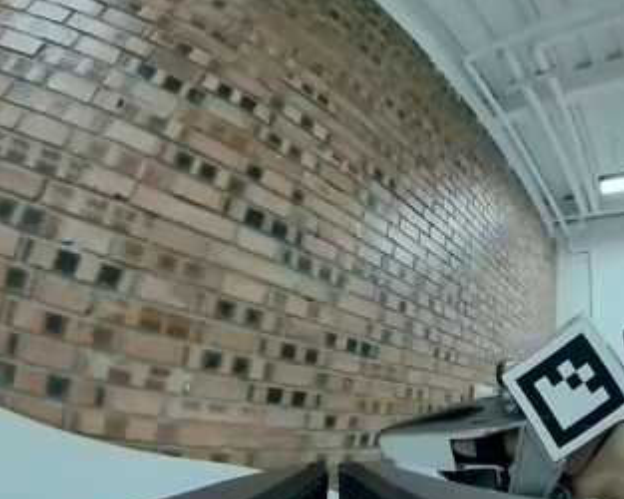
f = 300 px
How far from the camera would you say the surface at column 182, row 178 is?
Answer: 67.3 centimetres
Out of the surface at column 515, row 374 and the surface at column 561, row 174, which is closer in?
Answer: the surface at column 515, row 374
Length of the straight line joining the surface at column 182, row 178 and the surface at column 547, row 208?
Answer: 325.8 centimetres
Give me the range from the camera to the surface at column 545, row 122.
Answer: 179.4 centimetres
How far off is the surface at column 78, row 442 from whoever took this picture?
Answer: 41.5 centimetres
